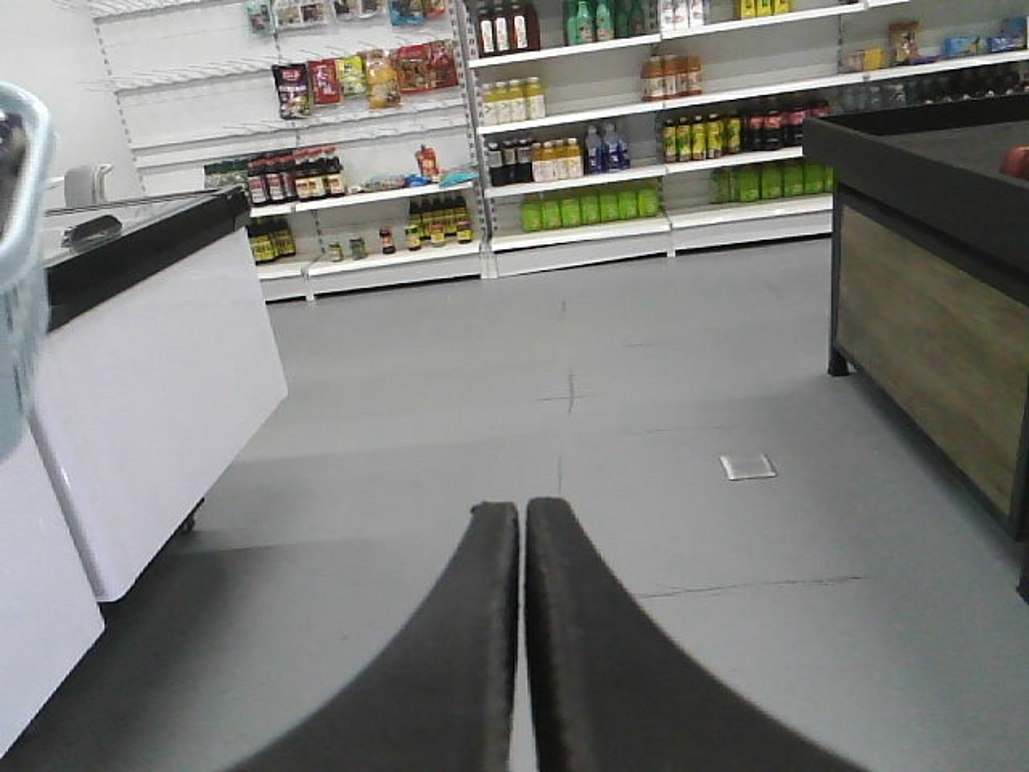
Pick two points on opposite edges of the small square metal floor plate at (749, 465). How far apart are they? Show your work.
Actual size ≈ 11.3 cm
Opposite edges: (724, 468), (771, 464)
Size in the image = sqrt((771 - 724)^2 + (468 - 464)^2) = 47 px
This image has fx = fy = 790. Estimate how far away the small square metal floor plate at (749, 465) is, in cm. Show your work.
Depth = focal length * actual size / size in the image = 790 * 11.3 / 47 = 189.9 cm
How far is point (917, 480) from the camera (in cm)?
183.5
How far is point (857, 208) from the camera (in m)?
2.013
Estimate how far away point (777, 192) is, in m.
4.004
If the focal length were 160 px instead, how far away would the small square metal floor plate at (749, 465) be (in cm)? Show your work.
Depth = focal length * actual size / size in the image = 160 * 11.3 / 47 = 38.5 cm
